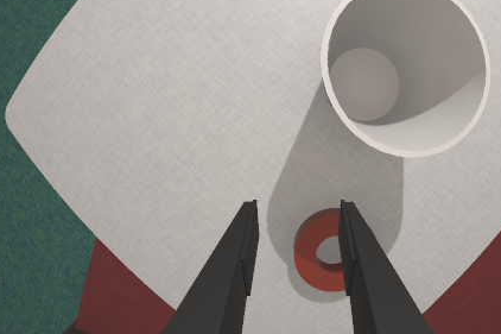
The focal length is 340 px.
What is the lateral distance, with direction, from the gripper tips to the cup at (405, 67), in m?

right by 0.079 m

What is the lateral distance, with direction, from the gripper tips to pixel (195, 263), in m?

left by 0.085 m

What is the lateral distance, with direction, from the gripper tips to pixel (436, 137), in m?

right by 0.072 m

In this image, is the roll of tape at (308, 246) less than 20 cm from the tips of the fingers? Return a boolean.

true

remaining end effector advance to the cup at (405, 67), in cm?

approximately 14.3 cm

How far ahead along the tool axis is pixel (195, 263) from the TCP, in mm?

approximately 103 mm

